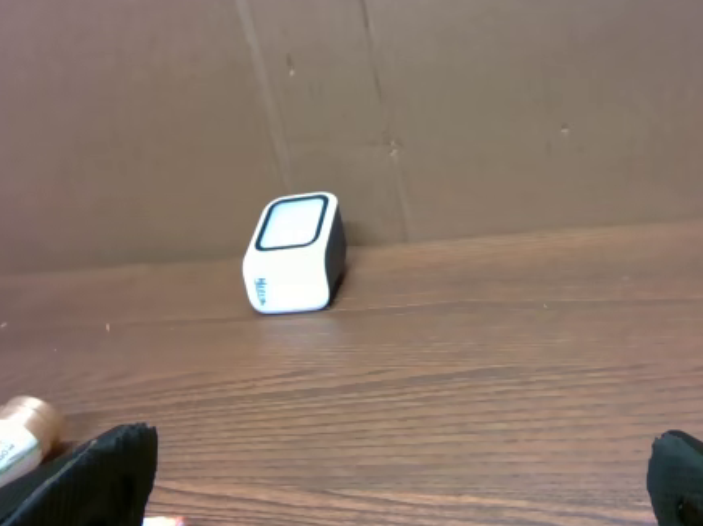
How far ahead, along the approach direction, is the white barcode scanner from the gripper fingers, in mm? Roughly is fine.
398 mm more.
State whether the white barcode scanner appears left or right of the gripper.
It's left for the white barcode scanner.
